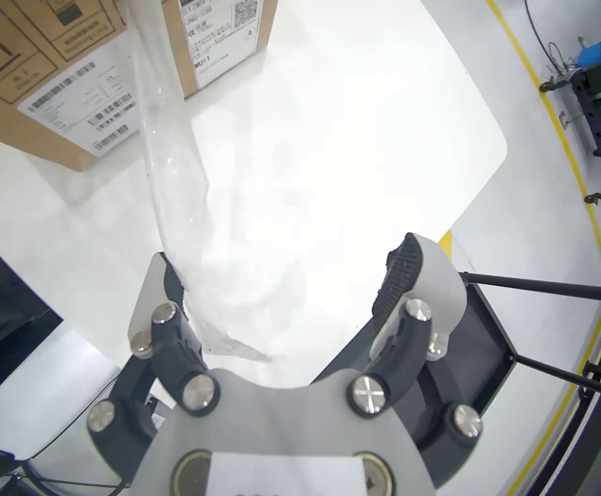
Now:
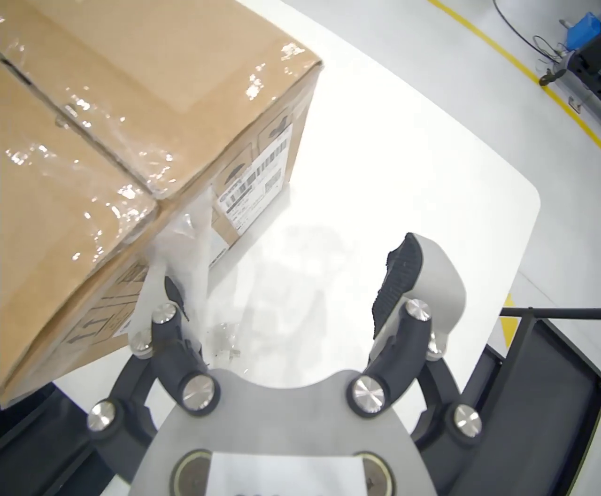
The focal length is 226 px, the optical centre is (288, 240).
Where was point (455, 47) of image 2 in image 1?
[475, 25]
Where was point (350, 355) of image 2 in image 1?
[295, 239]
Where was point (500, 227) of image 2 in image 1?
[466, 165]
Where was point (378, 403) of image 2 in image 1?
on the gripper
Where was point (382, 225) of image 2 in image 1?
[355, 123]
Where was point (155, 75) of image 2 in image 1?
out of view
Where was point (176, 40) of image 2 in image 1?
out of view
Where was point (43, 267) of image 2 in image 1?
out of view
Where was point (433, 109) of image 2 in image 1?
[434, 30]
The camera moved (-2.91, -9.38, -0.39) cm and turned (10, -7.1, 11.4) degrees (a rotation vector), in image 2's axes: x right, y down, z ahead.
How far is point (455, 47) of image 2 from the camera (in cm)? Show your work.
In image 1: (475, 25)
Lens distortion: too large to triangulate
Depth by eye ≈ 127.9 cm
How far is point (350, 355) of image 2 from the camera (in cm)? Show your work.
In image 1: (295, 239)
Lens distortion: small
Corrected for the turn = (295, 239) rotated by (-10, 7.1, -11.4) degrees = (327, 275)
Disparity in y = 275 - 355 = -80 px
Pixels from centre = 275 - 240 = 35 px
Depth = (focal length × move down - pixels from centre × move ahead) / disparity = (226 × (-9.38) - 35 × (-0.39)) / (-80) = (-2119.88 - (-13.65)) / (-80) = -2106.23 / (-80) = 26.3 cm
